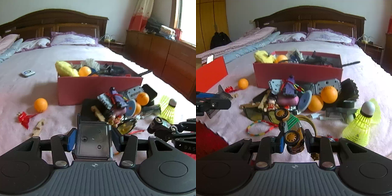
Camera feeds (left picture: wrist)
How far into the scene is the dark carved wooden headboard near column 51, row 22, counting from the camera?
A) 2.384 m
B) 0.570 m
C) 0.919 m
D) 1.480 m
D) 1.480 m
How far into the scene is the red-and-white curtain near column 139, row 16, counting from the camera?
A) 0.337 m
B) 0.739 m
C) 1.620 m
C) 1.620 m
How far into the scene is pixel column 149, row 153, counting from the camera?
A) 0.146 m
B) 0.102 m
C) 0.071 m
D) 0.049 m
C) 0.071 m
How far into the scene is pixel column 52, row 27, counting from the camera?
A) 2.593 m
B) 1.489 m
B) 1.489 m
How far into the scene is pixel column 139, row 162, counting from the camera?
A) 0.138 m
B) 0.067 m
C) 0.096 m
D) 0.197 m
D) 0.197 m
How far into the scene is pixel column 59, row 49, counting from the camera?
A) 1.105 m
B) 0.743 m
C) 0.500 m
A) 1.105 m
